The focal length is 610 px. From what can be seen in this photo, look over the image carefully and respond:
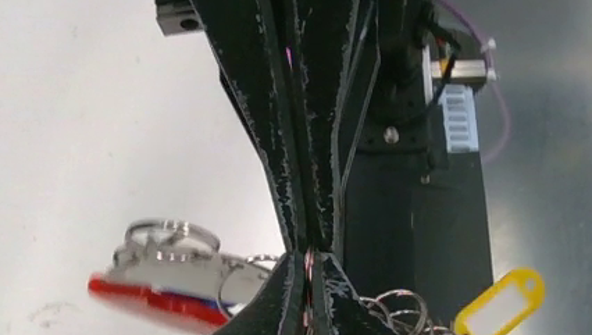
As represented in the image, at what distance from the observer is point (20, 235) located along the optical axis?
583mm

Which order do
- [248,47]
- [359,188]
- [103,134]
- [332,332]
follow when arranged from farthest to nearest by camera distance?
1. [103,134]
2. [359,188]
3. [248,47]
4. [332,332]

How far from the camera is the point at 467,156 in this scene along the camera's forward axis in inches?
22.28

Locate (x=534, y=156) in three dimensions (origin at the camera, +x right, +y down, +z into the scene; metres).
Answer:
(0.225, -0.010, 0.561)

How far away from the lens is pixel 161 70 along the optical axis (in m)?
0.646

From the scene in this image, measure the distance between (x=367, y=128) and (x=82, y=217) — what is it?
287 millimetres

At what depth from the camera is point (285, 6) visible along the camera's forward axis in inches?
5.46

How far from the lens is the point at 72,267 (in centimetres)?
56.3

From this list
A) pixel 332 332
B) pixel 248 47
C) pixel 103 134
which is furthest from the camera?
pixel 103 134

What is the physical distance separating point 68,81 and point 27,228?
0.165m

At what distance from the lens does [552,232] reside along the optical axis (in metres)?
0.528

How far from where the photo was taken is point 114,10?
0.687 m

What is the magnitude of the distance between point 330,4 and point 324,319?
0.072m

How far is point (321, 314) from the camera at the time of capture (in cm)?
10.1

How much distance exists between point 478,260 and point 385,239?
0.275ft

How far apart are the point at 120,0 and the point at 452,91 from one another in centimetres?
38.2

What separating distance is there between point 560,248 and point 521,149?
10.0 centimetres

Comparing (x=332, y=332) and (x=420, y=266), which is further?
(x=420, y=266)

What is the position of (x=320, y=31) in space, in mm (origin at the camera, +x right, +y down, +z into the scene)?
(6, -31, 138)

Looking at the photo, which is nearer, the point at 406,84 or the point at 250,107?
the point at 250,107

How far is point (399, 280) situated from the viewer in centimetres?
52.4

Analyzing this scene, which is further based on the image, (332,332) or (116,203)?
(116,203)

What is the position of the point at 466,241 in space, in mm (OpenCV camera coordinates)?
(152, 66, 532)
